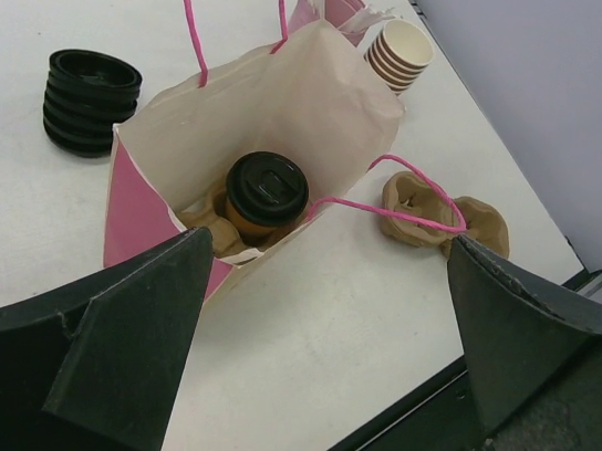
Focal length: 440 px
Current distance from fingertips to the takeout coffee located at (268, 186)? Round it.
32 cm
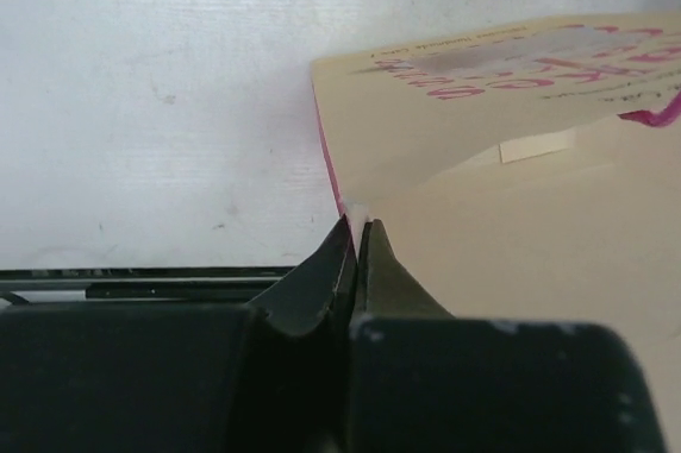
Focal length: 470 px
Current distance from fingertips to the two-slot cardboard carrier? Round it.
22 cm
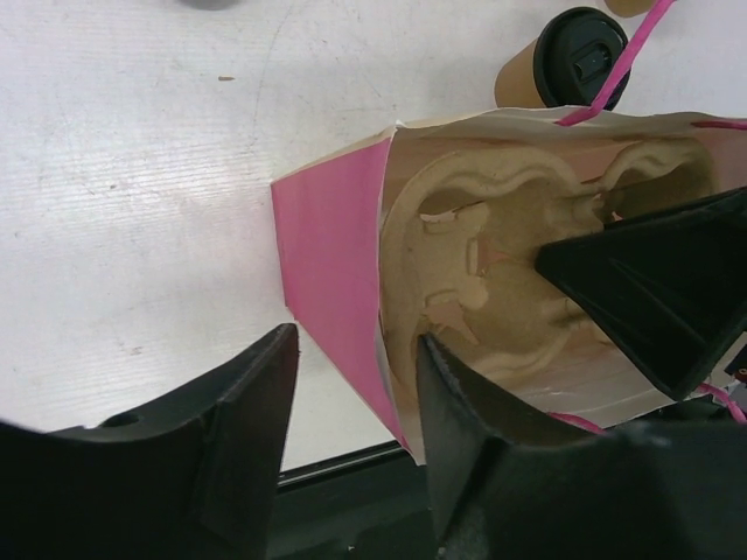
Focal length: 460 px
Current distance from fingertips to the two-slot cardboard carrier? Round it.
10 cm
